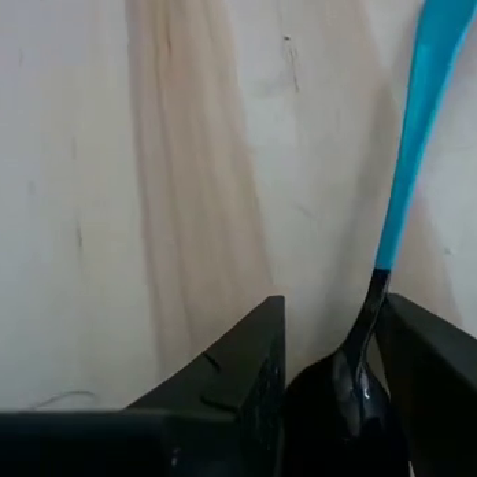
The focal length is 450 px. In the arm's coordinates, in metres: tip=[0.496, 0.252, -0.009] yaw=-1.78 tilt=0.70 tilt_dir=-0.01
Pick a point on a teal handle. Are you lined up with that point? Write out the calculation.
Teal handle: pixel (422, 104)
Spot straight below the gripper: (342, 324)
Offset right in the image ≈ 0.023 m
Offset up in the image ≈ 0.056 m
Image right, in the arm's axes = (cos(yaw), sin(yaw)) = (cos(-1.78), sin(-1.78)) = (-0.208, -0.978)
Image up, in the arm's axes = (-sin(yaw), cos(yaw)) = (0.978, -0.208)
Move = offset right × image right + offset up × image up = 0.023 × (-0.208, -0.978) + 0.056 × (0.978, -0.208) = (0.050, -0.034) m
Goal = tip + move = (0.496, 0.252) + (0.050, -0.034) = (0.546, 0.218) m
Length of the move = √(0.050² + (-0.034)²) = 0.060 m
Lined up (within 0.02 m)? 0.060 ≥ 0.02, so no
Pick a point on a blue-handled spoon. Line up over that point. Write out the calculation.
Blue-handled spoon: pixel (347, 457)
Spot straight below the gripper: (342, 324)
Offset right in the image ≈ 0.001 m
Offset up in the image ≈ -0.028 m
Image right, in the arm's axes = (cos(yaw), sin(yaw)) = (cos(-1.78), sin(-1.78)) = (-0.208, -0.978)
Image up, in the arm's axes = (-sin(yaw), cos(yaw)) = (0.978, -0.208)
Move = offset right × image right + offset up × image up = 0.001 × (-0.208, -0.978) + (-0.028) × (0.978, -0.208) = (-0.028, 0.005) m
Goal = tip + move = (0.496, 0.252) + (-0.028, 0.005) = (0.468, 0.257) m
Length of the move = √((-0.028)² + 0.005²) = 0.028 m
Lined up before moving (within 0.02 m)? 0.028 ≥ 0.02, so no
